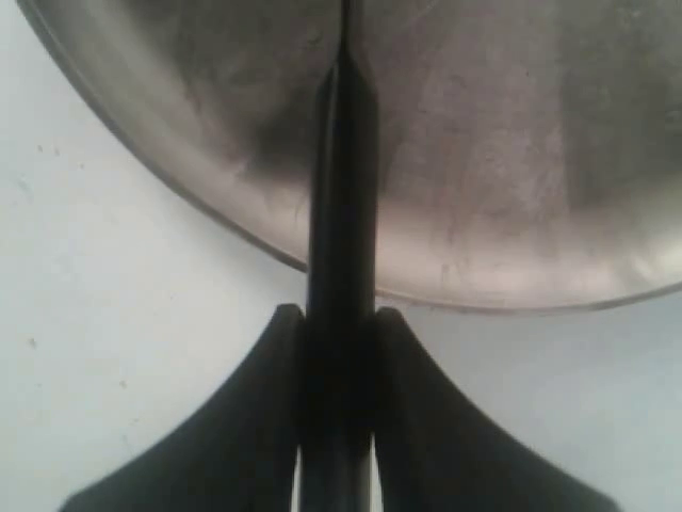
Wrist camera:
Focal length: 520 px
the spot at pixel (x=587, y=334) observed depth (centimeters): 17
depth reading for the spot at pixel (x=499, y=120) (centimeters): 14
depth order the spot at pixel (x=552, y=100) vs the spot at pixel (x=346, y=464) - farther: spot at pixel (x=552, y=100)
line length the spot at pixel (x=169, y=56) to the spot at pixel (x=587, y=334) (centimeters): 15
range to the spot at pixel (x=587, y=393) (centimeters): 17
